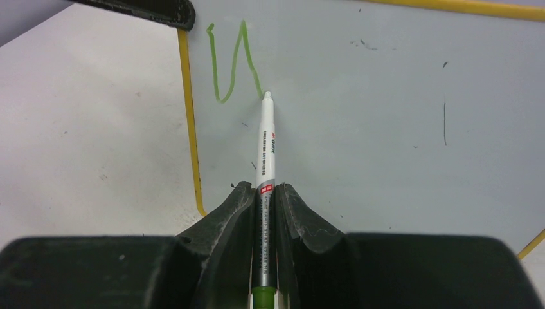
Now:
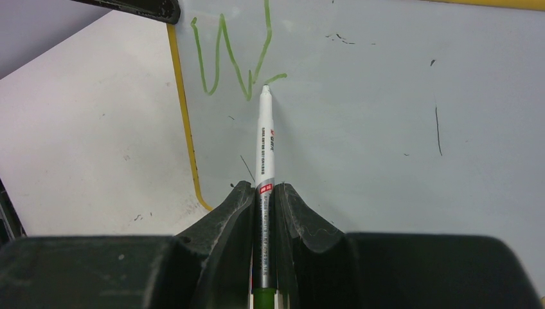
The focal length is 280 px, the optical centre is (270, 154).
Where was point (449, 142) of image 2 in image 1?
[453, 134]
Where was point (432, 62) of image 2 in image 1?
[445, 64]
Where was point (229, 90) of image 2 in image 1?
[244, 97]
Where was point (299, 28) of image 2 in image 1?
[324, 34]
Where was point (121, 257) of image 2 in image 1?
on the gripper
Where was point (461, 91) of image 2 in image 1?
[466, 89]
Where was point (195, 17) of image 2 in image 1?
[212, 23]
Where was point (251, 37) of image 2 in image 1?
[273, 43]
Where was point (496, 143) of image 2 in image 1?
[491, 132]
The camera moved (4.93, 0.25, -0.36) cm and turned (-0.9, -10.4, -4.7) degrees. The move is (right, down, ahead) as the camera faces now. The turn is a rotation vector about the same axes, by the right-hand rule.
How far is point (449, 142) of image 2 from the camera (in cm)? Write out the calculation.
Match in image 1: (453, 134)
Lens distortion: small
Without the rotation = (453, 134) rotated by (0.9, 10.4, 4.7) degrees = (538, 146)
Shift in x = 538 - 449 = 89 px
Pixels from centre = 538 - 270 = 268 px
Depth = (focal length · move right - pixels from centre · move ahead) / shift = (280 · 4.93 - 268 · (-0.36)) / 89 = (1380.4 - (-96.48)) / 89 = 1476.88 / 89 = 16.6 cm
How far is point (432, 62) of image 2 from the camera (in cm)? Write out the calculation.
Match in image 1: (445, 64)
Lens distortion: small
Without the rotation = (445, 64) rotated by (0.9, 10.4, 4.7) degrees = (536, 64)
Shift in x = 536 - 432 = 104 px
Pixels from centre = 536 - 270 = 266 px
Depth = (focal length · move right - pixels from centre · move ahead) / shift = (280 · 4.93 - 266 · (-0.36)) / 104 = (1380.4 - (-95.76)) / 104 = 1476.16 / 104 = 14.2 cm
